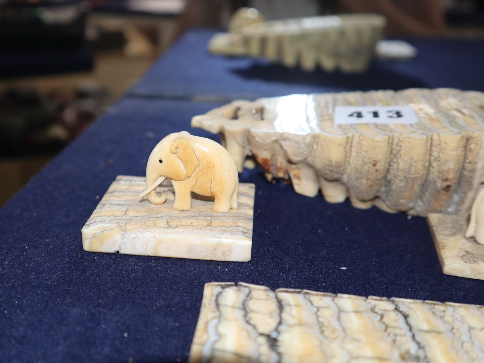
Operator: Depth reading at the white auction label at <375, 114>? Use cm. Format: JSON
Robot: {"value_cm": 38.8}
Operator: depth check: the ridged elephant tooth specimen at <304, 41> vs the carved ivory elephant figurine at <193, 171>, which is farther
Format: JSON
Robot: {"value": "ridged elephant tooth specimen"}
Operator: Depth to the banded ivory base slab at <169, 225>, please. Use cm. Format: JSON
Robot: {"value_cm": 34.1}
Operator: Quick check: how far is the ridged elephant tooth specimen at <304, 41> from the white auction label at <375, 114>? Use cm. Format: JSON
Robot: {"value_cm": 25.1}
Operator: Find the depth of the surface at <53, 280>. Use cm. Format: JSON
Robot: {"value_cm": 32.8}
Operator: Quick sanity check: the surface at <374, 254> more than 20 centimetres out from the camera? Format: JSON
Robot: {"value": true}
